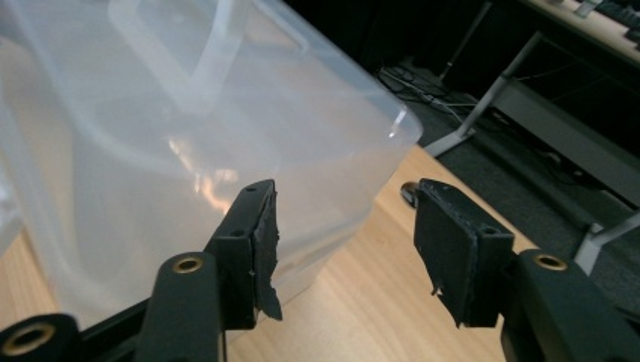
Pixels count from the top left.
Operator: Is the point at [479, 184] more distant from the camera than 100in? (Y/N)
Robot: N
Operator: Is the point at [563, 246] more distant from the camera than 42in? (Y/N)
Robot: Y
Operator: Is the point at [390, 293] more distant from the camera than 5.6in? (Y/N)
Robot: Y
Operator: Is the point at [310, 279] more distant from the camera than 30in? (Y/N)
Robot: N
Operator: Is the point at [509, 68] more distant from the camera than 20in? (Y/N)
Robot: Y
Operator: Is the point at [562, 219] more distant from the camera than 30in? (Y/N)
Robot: Y
